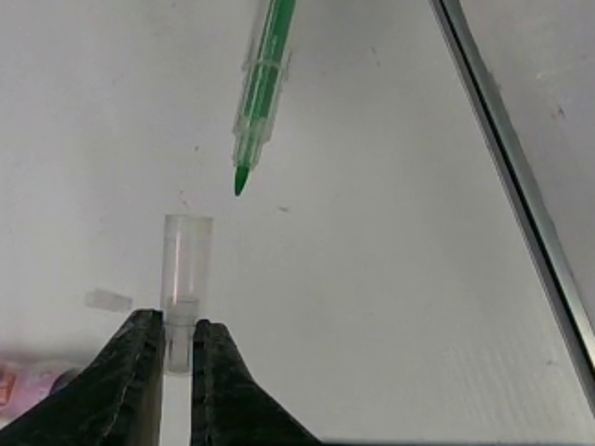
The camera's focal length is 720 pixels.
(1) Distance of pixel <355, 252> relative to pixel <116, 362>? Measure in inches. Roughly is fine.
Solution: Approx. 10 inches.
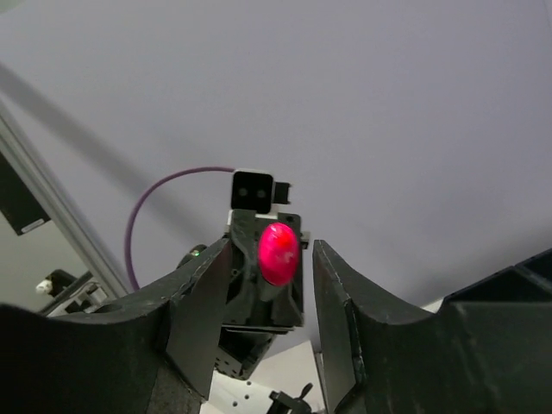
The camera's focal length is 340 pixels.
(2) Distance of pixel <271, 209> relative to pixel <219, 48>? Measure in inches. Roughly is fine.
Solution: Approx. 16 inches.
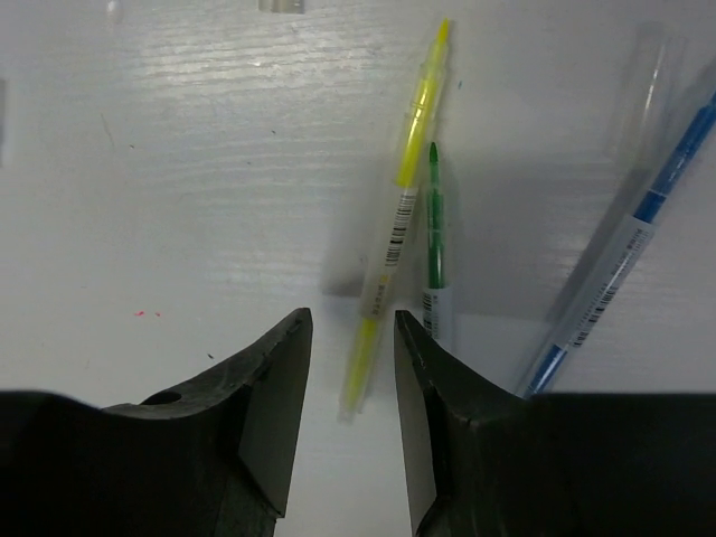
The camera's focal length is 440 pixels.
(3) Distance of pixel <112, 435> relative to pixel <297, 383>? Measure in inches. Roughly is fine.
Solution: Approx. 3 inches.
